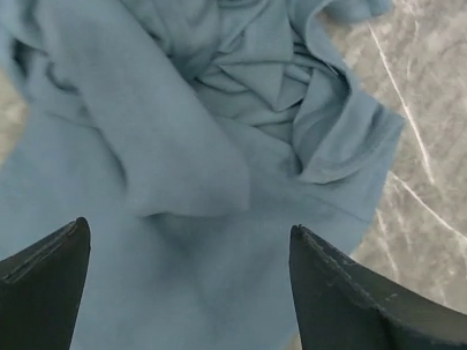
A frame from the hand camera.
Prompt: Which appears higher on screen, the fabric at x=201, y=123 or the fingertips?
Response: the fabric at x=201, y=123

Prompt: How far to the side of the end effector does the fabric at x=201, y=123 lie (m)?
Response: right 0.003 meters

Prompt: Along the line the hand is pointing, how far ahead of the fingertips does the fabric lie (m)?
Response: roughly 0.063 meters

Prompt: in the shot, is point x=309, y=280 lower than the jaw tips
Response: yes

